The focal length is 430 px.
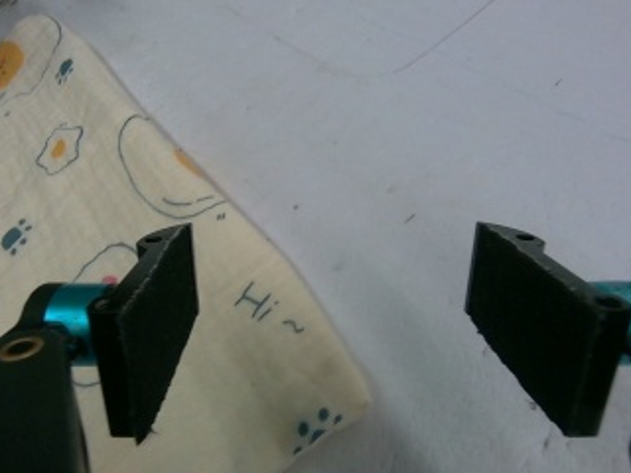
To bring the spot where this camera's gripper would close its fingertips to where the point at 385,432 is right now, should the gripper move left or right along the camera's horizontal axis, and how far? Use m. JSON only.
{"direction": "right", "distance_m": 0.019}

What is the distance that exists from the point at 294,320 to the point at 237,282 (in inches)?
1.04

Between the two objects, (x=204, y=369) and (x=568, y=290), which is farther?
(x=204, y=369)

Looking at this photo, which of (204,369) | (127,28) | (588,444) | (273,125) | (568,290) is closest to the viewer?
(568,290)

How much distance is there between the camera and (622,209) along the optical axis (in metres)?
0.149

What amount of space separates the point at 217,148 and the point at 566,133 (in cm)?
14.2

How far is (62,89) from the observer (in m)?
0.232

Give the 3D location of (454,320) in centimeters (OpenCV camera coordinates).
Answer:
(4.4, 2.7, 13.9)

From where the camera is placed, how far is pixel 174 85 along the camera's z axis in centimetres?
22.1

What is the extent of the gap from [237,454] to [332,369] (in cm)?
3.8

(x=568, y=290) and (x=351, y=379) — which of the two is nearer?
(x=568, y=290)

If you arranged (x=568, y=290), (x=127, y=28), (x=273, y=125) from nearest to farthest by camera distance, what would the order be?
(x=568, y=290) < (x=273, y=125) < (x=127, y=28)

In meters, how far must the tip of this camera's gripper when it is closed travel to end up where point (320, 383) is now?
0.045

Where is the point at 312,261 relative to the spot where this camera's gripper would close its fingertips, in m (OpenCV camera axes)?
(-0.003, 0.003, 0.045)

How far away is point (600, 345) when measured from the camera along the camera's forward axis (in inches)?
2.66

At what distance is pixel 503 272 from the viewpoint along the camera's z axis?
9.0cm

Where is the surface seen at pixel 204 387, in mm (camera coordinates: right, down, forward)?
(-37, 50, 140)

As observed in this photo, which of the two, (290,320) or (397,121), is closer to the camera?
(290,320)

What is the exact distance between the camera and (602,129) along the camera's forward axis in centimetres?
16.6

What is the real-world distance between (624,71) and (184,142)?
7.36 inches

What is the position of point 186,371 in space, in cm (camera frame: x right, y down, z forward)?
(-4.4, 4.6, 14.4)

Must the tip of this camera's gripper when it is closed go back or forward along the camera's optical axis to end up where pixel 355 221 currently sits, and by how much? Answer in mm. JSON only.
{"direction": "forward", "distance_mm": 50}

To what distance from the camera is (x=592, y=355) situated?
68 millimetres

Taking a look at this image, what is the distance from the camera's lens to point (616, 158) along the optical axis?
0.159m

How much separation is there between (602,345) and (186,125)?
0.614 feet

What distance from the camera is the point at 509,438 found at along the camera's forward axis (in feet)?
0.397

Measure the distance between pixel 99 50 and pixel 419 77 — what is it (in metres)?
0.190
